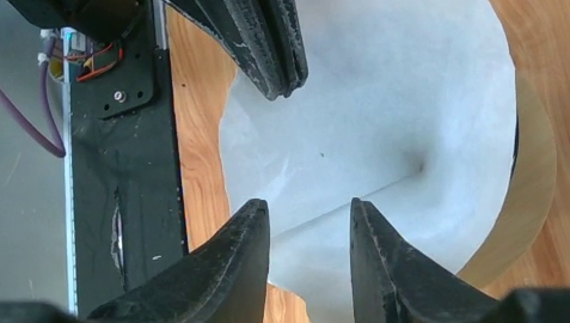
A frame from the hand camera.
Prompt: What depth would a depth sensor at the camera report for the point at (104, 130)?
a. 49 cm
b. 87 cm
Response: a. 49 cm

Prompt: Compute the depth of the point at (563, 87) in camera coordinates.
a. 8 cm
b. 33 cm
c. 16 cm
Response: b. 33 cm

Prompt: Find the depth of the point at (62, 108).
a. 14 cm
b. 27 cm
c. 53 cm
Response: c. 53 cm

